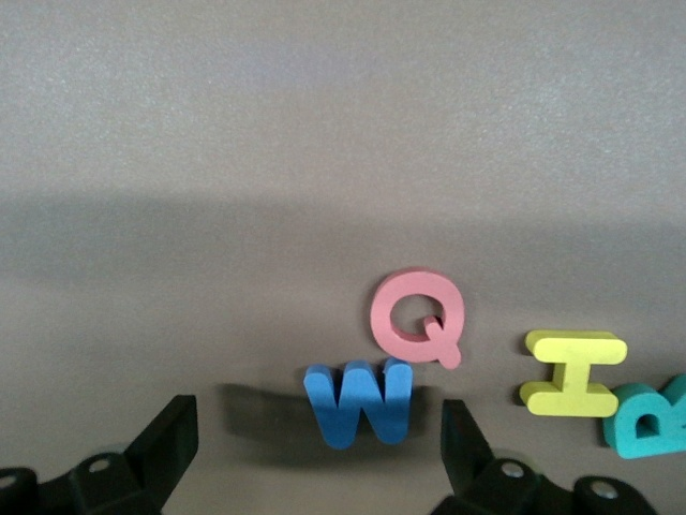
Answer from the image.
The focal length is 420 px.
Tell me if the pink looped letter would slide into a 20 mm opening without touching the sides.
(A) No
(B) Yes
(A)
